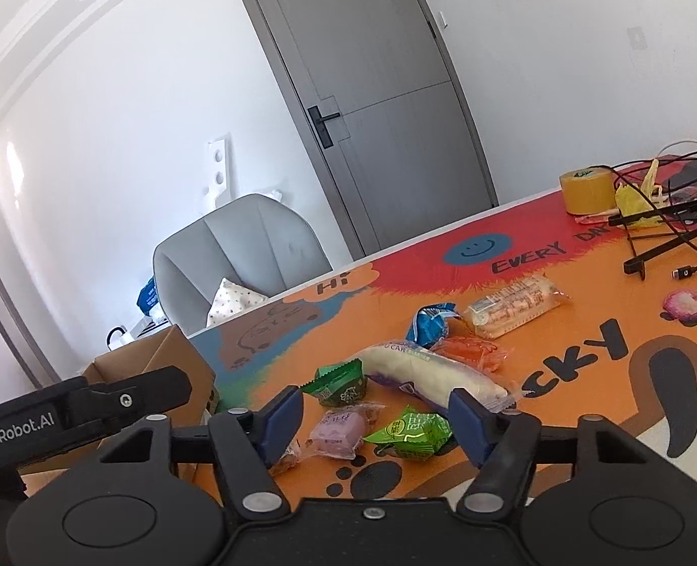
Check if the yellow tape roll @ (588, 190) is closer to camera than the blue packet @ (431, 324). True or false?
False.
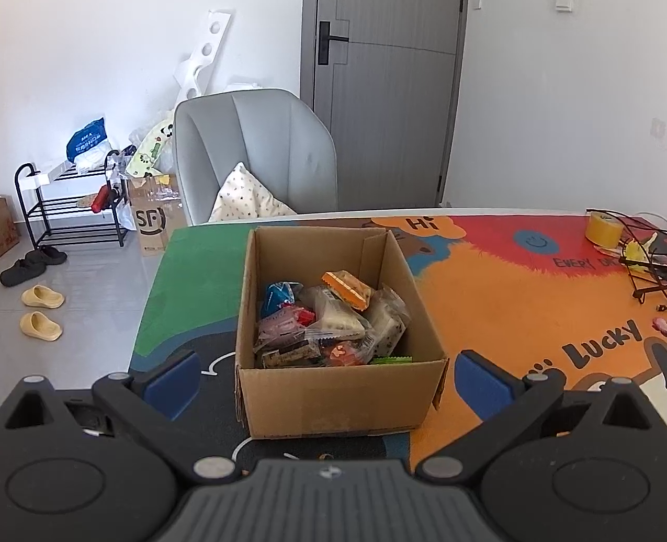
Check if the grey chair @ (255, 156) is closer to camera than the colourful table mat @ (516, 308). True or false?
False.
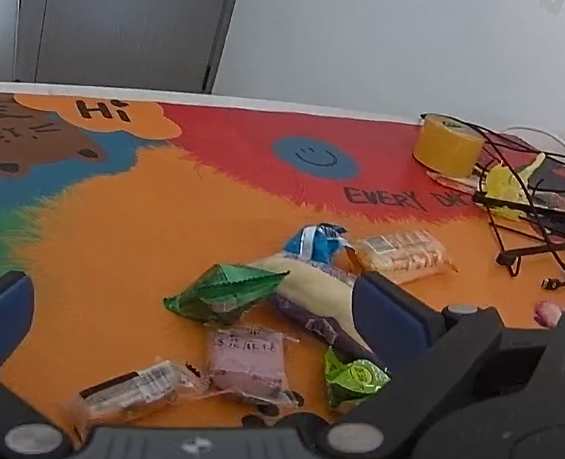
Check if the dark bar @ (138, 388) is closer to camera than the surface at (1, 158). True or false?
True.
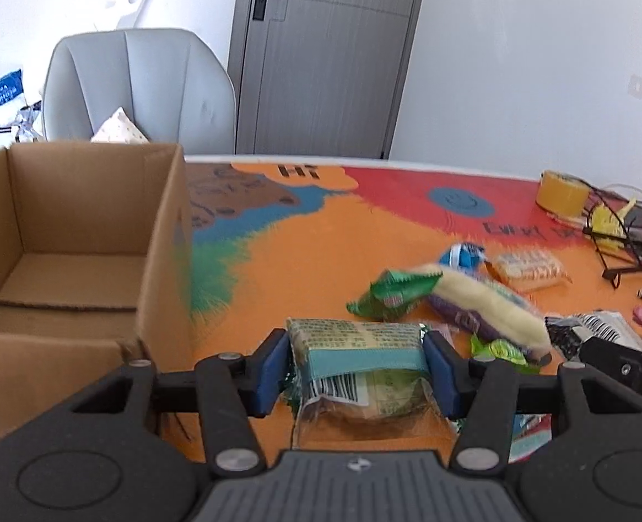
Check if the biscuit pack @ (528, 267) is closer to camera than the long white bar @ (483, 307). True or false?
False.
